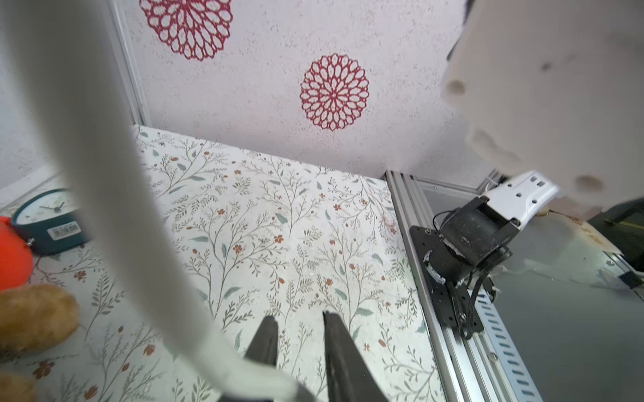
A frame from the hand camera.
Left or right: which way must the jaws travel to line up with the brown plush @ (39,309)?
left
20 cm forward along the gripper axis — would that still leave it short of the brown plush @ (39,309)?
Nope.
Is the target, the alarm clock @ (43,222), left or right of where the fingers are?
left
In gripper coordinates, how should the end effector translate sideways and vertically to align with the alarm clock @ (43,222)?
Left: 34.7 cm, down: 7.3 cm.
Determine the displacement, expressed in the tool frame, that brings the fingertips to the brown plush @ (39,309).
Left: 27.9 cm, down: 11.5 cm, forward: 9.8 cm.
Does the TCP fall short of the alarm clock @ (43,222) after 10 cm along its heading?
Yep.
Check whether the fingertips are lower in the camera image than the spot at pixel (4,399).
Nope.
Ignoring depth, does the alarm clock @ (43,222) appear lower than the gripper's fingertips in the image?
Nope.
